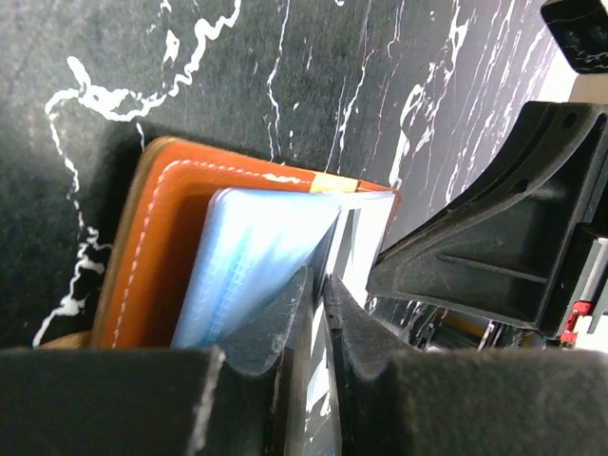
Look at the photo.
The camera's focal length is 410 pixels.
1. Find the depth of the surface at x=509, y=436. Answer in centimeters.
2.9 centimeters from the camera.
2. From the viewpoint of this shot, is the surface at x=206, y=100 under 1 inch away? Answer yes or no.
No
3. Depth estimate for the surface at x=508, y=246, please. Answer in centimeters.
It's 18.4 centimeters away.
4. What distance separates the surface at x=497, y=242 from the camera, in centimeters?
Roughly 18.4 centimeters from the viewpoint.
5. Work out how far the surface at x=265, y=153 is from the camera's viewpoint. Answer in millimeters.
Approximately 109 millimeters.
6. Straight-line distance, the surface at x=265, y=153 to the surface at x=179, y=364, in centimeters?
About 8.1 centimeters, straight-line.
